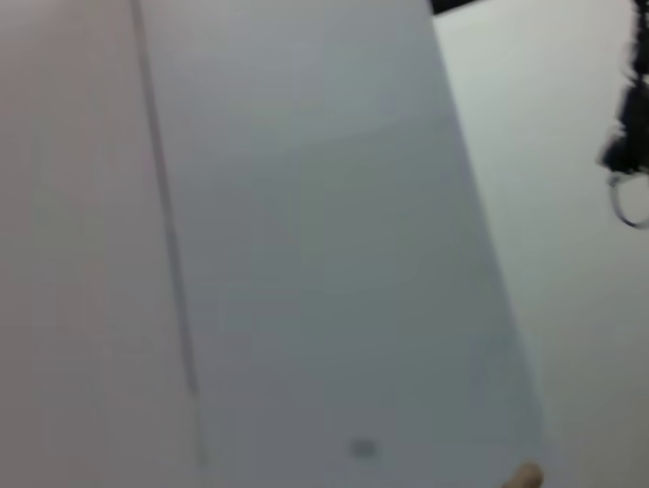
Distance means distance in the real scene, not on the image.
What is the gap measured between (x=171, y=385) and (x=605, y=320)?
1.143 m

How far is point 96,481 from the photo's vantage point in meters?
0.669

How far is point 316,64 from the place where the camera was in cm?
96.2

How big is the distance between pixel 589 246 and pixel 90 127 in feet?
4.110

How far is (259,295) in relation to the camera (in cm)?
91.3

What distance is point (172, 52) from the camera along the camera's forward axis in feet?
3.239

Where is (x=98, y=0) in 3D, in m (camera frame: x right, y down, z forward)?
(-0.290, -0.312, 0.894)

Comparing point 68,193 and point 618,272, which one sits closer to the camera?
point 68,193

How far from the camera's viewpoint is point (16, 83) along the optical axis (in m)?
0.684

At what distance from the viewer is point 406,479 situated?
859mm

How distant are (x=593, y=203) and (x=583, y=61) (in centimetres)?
36.8

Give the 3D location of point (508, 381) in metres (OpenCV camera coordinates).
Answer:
(0.229, 0.172, 0.870)

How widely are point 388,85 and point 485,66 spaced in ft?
3.376

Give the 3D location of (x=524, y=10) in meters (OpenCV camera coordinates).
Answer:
(0.535, -0.625, 1.880)

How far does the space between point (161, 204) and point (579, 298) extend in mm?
1106

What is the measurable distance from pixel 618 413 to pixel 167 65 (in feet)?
4.103

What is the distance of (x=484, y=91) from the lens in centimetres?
186.1

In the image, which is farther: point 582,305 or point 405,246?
point 582,305

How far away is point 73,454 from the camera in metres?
0.648

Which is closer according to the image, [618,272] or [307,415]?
[307,415]

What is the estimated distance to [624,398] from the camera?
5.216 ft
